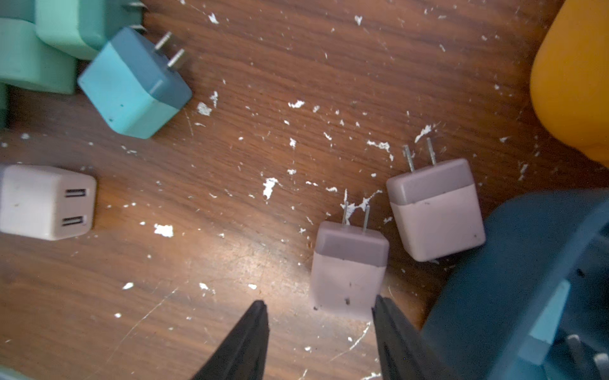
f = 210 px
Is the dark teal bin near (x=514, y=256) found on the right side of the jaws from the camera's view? Yes.
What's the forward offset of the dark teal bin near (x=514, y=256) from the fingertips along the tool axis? Close to 0.5 in.
